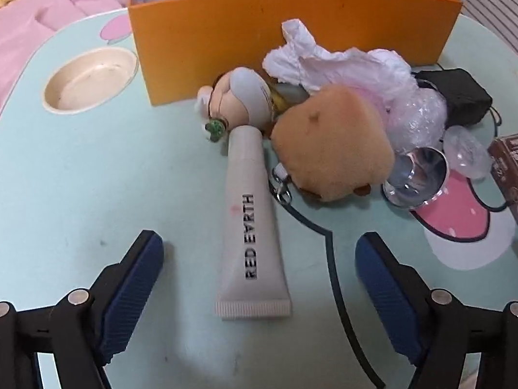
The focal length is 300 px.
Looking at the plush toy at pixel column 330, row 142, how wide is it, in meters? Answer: 0.052 m.
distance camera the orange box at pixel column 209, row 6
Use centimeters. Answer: 14.3 cm.
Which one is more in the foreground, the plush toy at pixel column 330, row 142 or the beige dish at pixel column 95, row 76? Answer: The plush toy.
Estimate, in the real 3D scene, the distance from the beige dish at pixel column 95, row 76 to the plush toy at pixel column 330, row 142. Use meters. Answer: 0.188 m.
